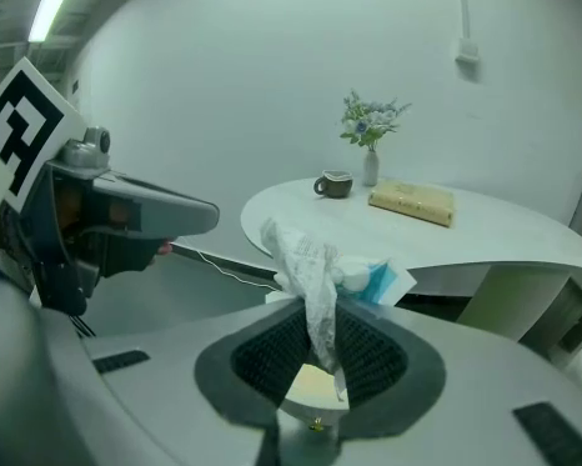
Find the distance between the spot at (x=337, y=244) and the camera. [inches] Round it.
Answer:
Depth: 14 in.
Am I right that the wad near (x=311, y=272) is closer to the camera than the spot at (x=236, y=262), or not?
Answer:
Yes
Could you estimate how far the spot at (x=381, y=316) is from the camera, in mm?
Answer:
The depth is 76 mm.
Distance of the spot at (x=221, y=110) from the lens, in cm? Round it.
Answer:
Around 83 cm.
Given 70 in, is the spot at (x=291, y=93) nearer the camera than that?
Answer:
Yes
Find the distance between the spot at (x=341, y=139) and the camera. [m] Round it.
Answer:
The camera is 0.71 m from the spot at (x=341, y=139).
